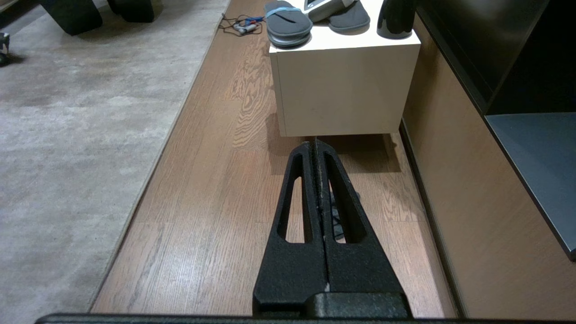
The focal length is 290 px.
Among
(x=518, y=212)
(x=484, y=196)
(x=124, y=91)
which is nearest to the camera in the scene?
(x=518, y=212)

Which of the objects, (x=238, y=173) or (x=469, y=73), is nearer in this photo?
(x=469, y=73)

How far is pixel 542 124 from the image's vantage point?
52.1cm

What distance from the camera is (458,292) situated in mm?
663

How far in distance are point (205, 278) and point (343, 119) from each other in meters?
0.60

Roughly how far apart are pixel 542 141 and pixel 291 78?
563mm

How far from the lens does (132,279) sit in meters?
0.78

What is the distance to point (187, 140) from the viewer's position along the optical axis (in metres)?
1.14

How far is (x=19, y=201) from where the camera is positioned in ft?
3.25

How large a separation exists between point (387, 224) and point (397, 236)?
4.3 cm

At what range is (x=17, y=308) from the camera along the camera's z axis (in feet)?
2.44

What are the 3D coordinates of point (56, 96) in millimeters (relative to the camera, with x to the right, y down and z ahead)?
(-1137, -314, 1425)

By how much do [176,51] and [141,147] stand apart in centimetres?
77.8

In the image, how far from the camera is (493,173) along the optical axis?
1.739 feet

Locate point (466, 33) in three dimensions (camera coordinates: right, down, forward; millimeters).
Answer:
(424, -295, 657)

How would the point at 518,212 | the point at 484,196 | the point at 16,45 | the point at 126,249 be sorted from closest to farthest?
the point at 518,212, the point at 484,196, the point at 126,249, the point at 16,45

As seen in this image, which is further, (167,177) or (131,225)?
(167,177)

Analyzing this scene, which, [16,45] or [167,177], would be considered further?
[16,45]

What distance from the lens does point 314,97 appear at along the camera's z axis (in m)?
0.84

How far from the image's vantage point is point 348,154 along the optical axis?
1025 millimetres

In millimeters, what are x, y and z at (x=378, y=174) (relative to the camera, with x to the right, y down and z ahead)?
(313, 48, 958)

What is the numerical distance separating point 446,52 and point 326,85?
306 mm

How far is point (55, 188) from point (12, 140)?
0.43 meters
